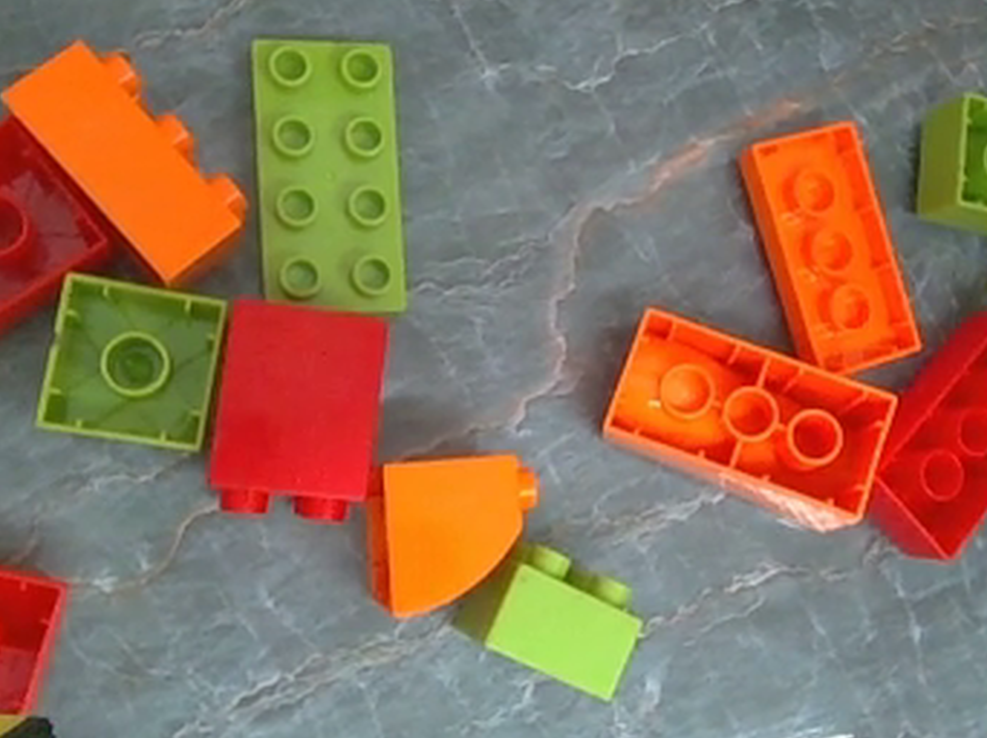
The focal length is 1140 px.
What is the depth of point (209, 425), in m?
0.235
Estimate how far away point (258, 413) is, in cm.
22.7
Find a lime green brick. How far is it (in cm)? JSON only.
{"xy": [330, 185], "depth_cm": 25.8}
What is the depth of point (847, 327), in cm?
30.0
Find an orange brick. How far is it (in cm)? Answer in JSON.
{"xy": [174, 214], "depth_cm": 22.5}
